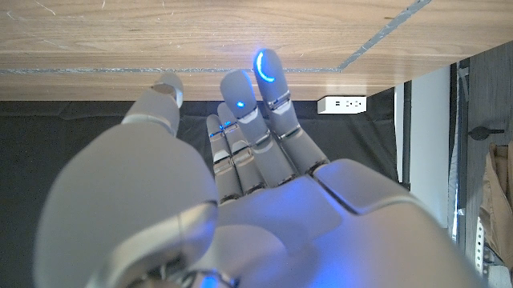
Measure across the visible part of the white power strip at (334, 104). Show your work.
Real size ≈ 15.3 cm
Opposite edges: (317, 104), (365, 104)
Size in pixels = 365 − 317 = 48 px
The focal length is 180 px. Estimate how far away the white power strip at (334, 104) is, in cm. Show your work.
Depth = focal length × real size / size in pixels = 180 × 15.3 / 48 = 57.4 cm
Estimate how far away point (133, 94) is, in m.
0.539
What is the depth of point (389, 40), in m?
0.275
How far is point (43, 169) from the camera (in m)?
0.624
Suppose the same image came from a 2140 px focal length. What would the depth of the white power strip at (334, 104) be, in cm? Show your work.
Depth = focal length × real size / size in pixels = 2140 × 15.3 / 48 = 682.1 cm
